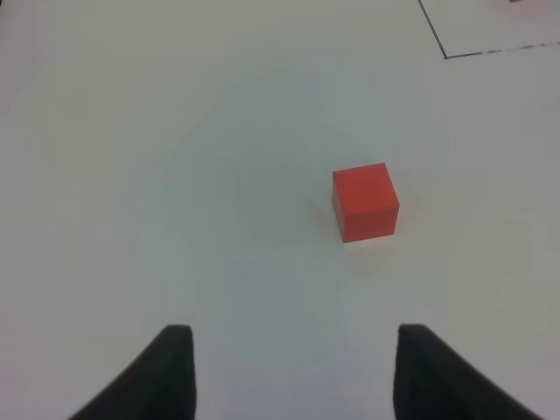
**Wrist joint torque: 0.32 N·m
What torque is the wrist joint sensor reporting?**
0.32 N·m

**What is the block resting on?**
The block is on a smooth, pale surface.

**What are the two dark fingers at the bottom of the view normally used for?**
Gripping and picking up objects

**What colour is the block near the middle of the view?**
Red

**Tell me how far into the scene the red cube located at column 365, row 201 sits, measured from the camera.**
Approximately 36.3 cm.

